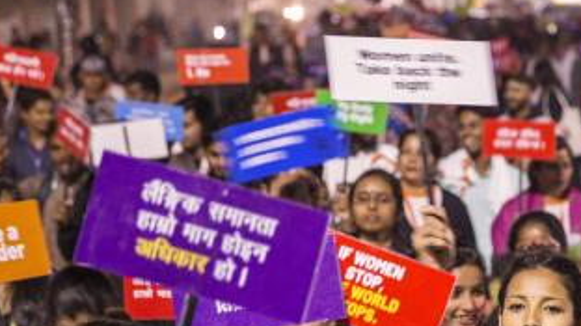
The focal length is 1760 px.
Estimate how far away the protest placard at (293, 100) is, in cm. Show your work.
Edges: (270, 104), (315, 95)
Real size ~ 36.7 cm
Apparent size = sqrt((315 - 270)**2 + (104 - 95)**2) = 46 px
Distance from the camera = focal length * real size / apparent size = 1760 * 36.7 / 46 = 1404.2 cm
